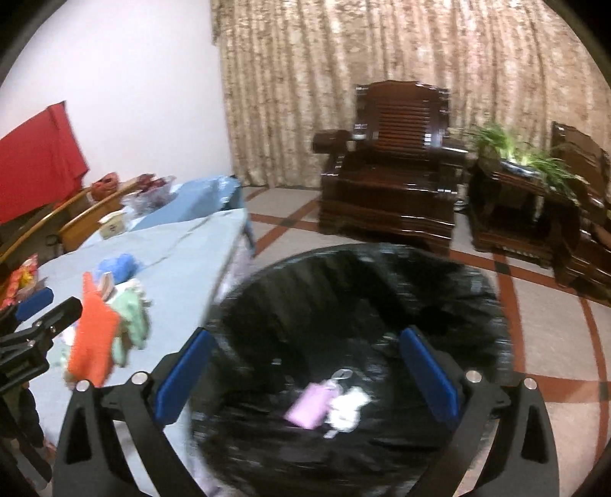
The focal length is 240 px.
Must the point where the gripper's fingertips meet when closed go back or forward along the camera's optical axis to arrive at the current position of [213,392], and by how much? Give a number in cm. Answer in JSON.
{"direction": "forward", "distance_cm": 4.0}

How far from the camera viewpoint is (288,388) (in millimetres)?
311

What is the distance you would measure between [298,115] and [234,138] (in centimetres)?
84.8

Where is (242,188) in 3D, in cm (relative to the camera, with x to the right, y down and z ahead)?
(-72.5, -82.8, 254.7)

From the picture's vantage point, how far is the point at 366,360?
0.339 m

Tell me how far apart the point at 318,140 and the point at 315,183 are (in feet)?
3.498

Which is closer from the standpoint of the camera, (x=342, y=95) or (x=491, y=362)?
(x=491, y=362)

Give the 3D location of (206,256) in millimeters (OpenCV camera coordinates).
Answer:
(-187, -8, 414)

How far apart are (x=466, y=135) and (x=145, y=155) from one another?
100.23 inches

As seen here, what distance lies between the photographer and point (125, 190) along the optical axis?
1.181m

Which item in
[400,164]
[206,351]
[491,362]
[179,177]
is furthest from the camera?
[179,177]

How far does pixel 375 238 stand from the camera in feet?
4.364

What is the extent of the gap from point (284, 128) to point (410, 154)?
1.241 m

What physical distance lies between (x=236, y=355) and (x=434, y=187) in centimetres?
117.6

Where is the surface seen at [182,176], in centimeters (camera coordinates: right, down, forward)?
(-120.6, -82.7, 196.2)

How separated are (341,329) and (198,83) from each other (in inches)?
103.87

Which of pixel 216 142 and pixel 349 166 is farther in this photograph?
pixel 216 142

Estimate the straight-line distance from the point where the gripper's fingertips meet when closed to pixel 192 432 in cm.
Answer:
18.1

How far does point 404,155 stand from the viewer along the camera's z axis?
1415 mm

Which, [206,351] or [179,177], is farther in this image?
[179,177]

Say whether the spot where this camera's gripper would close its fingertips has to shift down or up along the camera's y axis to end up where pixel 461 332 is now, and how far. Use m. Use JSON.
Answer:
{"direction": "down", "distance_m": 0.043}

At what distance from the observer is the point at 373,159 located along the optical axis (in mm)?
1540

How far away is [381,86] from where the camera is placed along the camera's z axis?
1.296m

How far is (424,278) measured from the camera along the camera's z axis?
0.291m

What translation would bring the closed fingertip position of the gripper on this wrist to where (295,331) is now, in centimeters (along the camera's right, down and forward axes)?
(-1.5, 6.5, 19.7)

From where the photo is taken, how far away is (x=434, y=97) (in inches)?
44.97

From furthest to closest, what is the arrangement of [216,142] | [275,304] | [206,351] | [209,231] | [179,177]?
[216,142] → [179,177] → [209,231] → [275,304] → [206,351]
